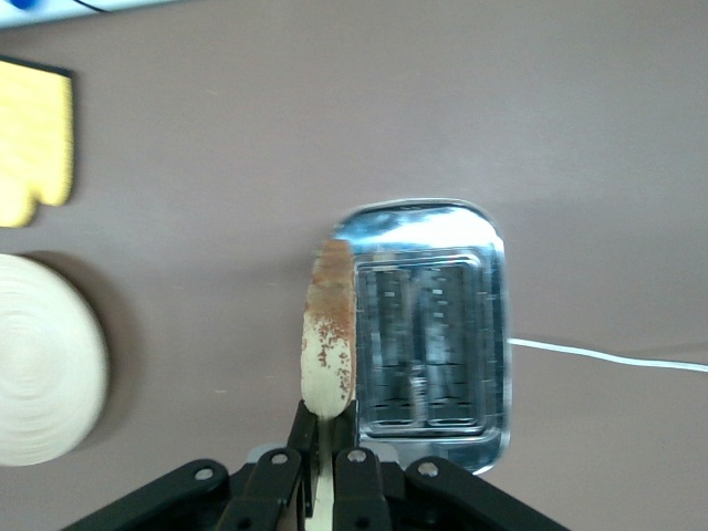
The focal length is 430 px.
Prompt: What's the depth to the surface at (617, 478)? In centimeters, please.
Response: Roughly 53 centimeters.

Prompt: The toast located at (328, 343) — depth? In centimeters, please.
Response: Roughly 15 centimeters.

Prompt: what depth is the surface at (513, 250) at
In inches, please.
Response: Roughly 20 inches.

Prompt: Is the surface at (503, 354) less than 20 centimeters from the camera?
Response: No.

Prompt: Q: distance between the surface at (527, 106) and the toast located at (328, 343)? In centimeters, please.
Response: Roughly 46 centimeters.

